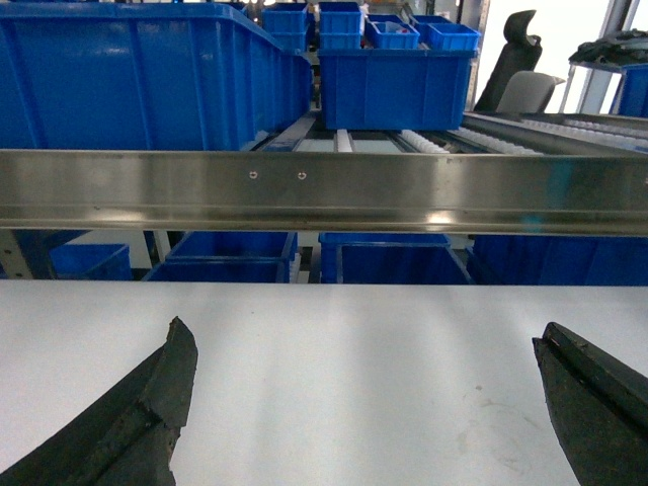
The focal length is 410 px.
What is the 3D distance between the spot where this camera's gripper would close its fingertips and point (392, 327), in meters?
0.406

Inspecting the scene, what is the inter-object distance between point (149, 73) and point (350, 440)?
43.6 centimetres

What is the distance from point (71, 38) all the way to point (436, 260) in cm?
102.9

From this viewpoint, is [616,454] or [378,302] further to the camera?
[378,302]

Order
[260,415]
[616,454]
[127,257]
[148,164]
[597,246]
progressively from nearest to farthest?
[616,454]
[260,415]
[148,164]
[597,246]
[127,257]

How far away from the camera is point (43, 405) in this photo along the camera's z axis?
15.49 inches

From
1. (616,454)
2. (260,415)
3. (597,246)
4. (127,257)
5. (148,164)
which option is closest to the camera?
(616,454)

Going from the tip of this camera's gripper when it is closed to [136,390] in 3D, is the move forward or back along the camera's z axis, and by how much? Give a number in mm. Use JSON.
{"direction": "back", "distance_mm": 21}

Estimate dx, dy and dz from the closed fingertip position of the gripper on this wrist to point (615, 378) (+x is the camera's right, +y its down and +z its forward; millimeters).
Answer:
(47, 3, -20)

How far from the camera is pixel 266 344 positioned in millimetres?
464

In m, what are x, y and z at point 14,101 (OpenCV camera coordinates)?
(-0.362, -0.170, 0.463)

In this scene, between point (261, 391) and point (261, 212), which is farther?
point (261, 212)

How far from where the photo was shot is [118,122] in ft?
1.554

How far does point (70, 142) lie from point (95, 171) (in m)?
0.057

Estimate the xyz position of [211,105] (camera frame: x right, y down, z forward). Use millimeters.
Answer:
(-139, -166, 465)

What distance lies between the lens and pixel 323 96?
930 mm

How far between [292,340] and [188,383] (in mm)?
382

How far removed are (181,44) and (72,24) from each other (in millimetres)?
113

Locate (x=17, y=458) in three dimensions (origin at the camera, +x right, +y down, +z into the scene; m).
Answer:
(-0.268, 0.177, 0.345)

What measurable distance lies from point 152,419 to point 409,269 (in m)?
1.211

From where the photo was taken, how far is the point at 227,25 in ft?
1.468

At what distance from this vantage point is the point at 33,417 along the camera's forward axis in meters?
0.381

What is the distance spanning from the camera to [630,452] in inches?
2.72

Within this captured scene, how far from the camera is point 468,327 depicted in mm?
498

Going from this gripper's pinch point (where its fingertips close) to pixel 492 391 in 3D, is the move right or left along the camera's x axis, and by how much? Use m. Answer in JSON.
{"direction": "right", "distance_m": 0.153}

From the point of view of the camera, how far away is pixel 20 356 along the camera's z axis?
448mm

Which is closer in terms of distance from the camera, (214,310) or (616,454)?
(616,454)
